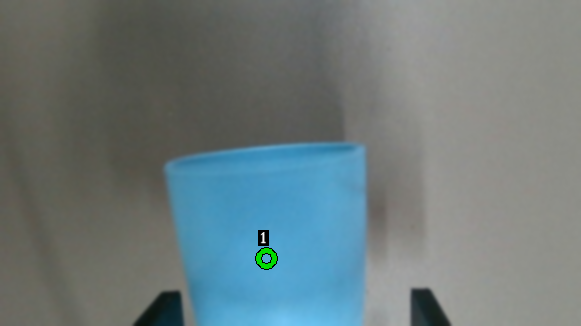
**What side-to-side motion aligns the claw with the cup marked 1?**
Left by 0.3 in

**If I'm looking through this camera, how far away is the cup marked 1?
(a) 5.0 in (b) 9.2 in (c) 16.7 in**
a

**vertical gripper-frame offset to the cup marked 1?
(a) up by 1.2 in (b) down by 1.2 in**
a

